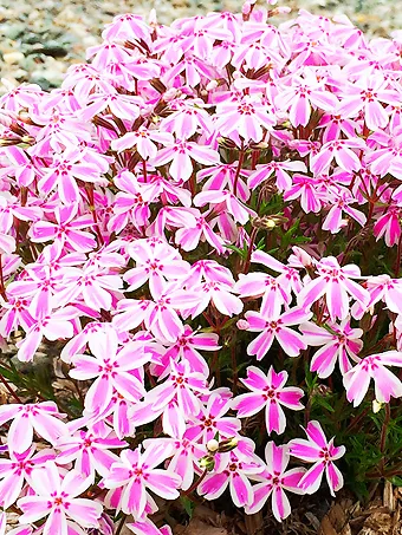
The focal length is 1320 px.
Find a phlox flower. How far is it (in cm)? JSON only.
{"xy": [58, 501], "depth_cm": 30.9}
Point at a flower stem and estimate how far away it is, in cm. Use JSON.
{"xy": [384, 436], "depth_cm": 34.2}
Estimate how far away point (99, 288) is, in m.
0.332
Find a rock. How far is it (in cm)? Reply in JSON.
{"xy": [51, 50], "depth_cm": 69.6}
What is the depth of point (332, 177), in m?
0.373
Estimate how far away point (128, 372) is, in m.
0.318
